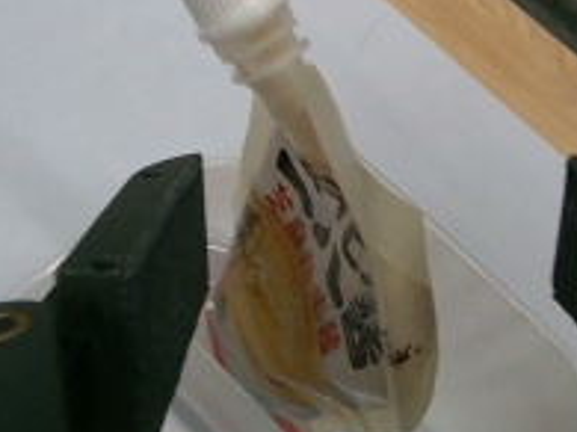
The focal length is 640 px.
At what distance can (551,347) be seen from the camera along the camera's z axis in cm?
17.4

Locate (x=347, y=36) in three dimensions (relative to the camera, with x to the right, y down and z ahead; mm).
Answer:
(31, -91, 319)

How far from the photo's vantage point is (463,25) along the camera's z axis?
367 millimetres

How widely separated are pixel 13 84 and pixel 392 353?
0.735ft

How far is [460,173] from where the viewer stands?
0.30m

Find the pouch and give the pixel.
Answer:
(329, 279)

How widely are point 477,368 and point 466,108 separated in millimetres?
157

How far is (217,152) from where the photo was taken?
0.918ft

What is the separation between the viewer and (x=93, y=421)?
0.08 metres

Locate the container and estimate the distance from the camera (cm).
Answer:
(507, 395), 19.7 cm

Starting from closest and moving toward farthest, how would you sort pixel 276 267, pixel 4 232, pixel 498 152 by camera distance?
pixel 276 267
pixel 4 232
pixel 498 152

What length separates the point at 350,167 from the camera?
106 millimetres

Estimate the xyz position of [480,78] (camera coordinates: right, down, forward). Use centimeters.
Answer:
(10.9, -7.8, 35.2)

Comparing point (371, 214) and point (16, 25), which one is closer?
point (371, 214)

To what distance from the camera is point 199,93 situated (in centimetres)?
29.0

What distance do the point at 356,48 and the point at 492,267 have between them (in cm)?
12.6

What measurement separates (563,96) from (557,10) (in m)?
1.03

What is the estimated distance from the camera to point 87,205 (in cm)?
26.0

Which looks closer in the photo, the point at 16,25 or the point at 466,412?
the point at 466,412
